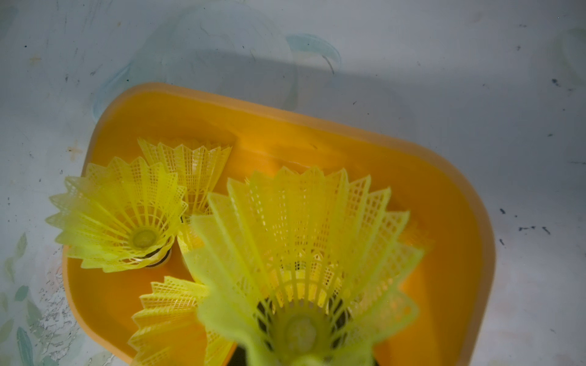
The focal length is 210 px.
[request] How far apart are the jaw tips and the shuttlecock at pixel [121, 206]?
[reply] 13 cm in a straight line.
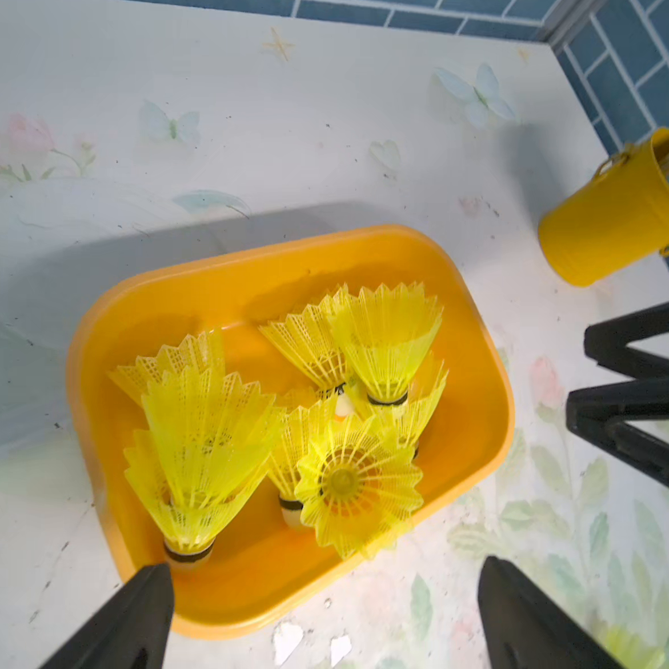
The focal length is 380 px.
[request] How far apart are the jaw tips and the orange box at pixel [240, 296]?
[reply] 18 cm in a straight line.
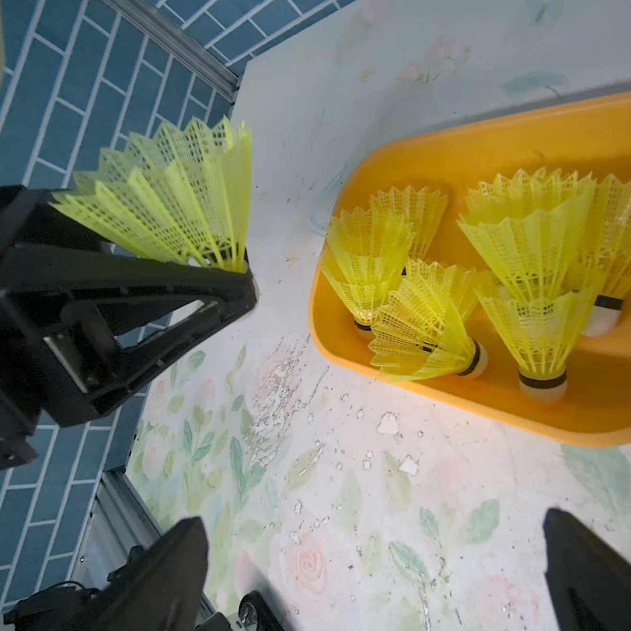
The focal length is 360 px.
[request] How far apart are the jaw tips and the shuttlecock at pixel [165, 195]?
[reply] 13 cm in a straight line.
